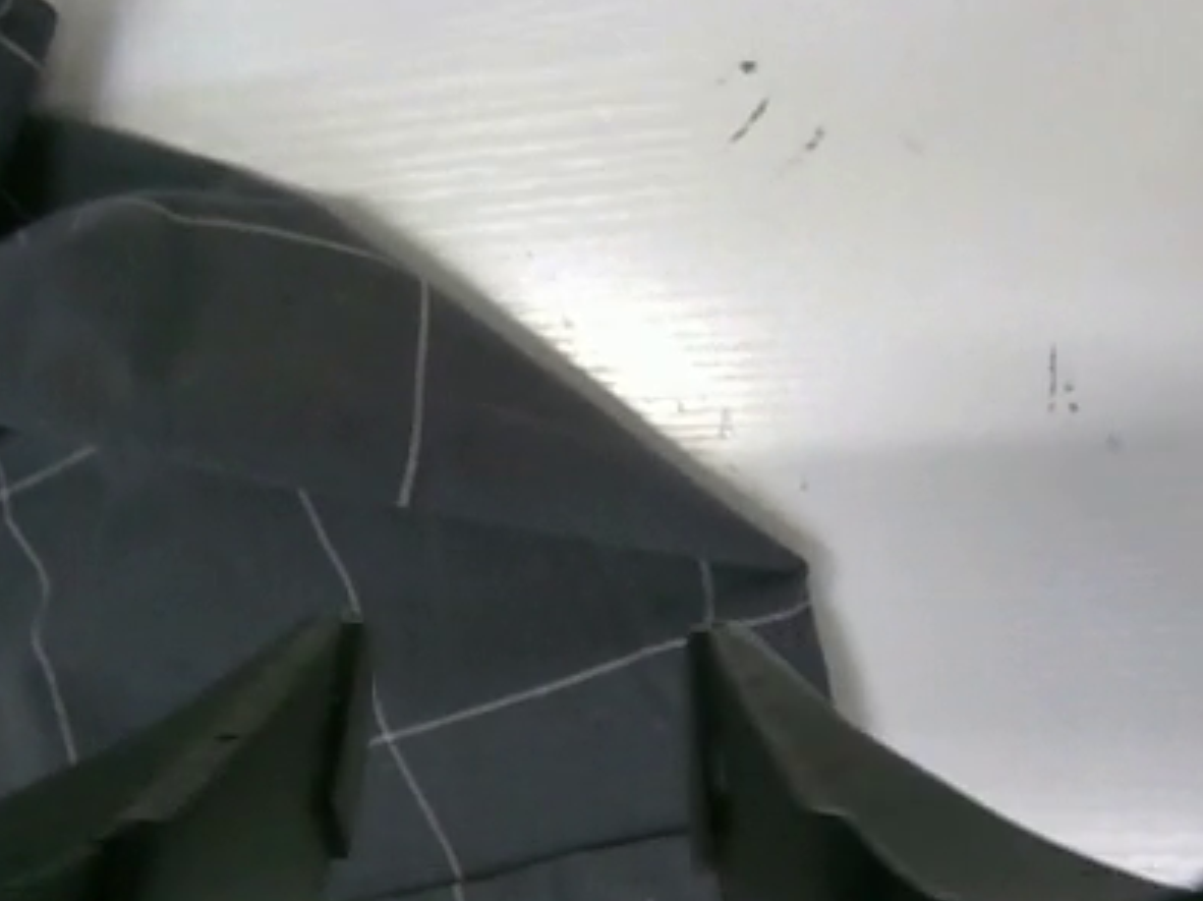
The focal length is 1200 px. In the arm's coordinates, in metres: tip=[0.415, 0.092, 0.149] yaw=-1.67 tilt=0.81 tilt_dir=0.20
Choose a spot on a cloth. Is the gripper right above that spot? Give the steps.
Cloth: at (29, 471)
Where the gripper would land: (708, 525)
Error right in the picture ≈ -0.183 m
Error up in the picture ≈ 0.005 m
Picture right, in the arm's axes = (cos(yaw), sin(yaw)) = (cos(-1.67), sin(-1.67)) = (-0.099, -0.995)
Picture up, in the arm's axes = (-sin(yaw), cos(yaw)) = (0.995, -0.099)
Move = error right * picture right + error up * picture up = -0.183 * (-0.099, -0.995) + 0.005 * (0.995, -0.099) = (0.023, 0.182) m
New position = tip + move = (0.415, 0.092) + (0.023, 0.182) = (0.438, 0.274) m
Length of the move = sqrt(0.023^2 + 0.182^2) = 0.183 m
Lined up (within 0.02 m)? 0.183 >= 0.02, so no
